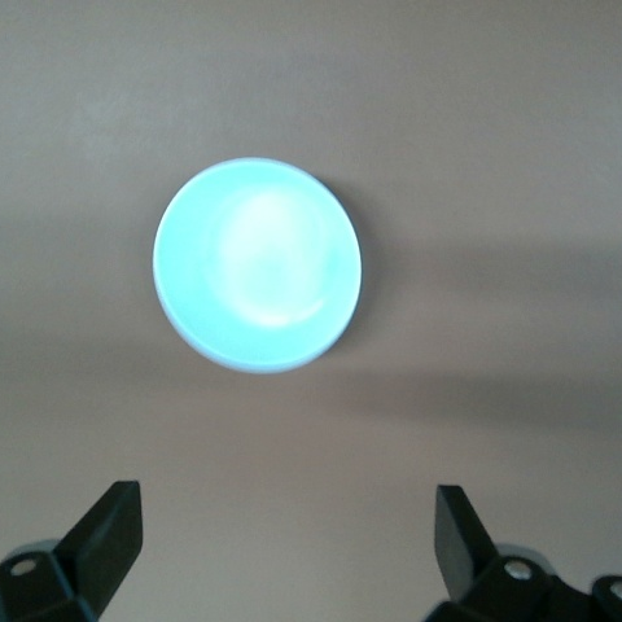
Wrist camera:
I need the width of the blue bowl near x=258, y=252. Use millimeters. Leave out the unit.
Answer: 119
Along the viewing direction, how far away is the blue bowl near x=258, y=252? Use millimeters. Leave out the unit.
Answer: 320
